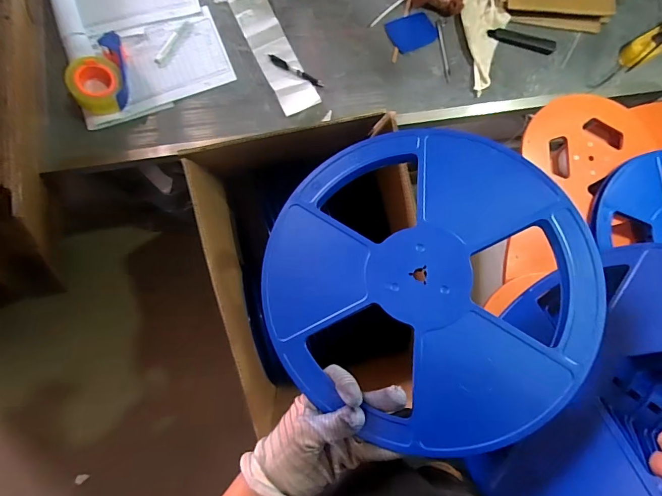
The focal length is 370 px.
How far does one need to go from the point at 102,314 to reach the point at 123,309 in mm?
60

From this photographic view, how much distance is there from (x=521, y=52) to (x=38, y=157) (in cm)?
107.8

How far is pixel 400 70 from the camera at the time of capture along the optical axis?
2.787ft

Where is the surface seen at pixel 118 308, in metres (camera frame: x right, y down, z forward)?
(-0.683, 0.194, 1.200)

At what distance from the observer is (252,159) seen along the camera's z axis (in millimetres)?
877

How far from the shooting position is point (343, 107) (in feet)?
2.744

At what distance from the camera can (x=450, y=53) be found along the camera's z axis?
85.0 centimetres

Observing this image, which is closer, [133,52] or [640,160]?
[640,160]

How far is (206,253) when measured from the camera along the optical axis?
621 mm

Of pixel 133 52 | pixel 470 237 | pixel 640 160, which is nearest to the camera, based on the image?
pixel 470 237

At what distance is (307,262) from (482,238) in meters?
0.181

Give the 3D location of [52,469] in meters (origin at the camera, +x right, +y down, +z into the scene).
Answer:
(-0.842, 0.671, 1.130)

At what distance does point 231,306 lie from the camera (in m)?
0.676

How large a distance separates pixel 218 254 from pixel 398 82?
55.4 centimetres

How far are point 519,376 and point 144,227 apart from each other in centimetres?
116.3

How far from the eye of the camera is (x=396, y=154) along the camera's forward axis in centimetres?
41.3

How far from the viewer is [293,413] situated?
1.186 feet

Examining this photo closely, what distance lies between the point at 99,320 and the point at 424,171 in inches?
46.73

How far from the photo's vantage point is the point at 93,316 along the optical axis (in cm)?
117.1

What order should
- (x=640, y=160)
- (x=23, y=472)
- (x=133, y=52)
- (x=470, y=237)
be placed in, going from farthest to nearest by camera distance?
1. (x=23, y=472)
2. (x=133, y=52)
3. (x=640, y=160)
4. (x=470, y=237)

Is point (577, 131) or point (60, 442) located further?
point (60, 442)

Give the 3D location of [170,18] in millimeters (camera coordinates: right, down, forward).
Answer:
(-369, -529, 861)

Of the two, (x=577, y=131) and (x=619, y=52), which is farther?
(x=619, y=52)
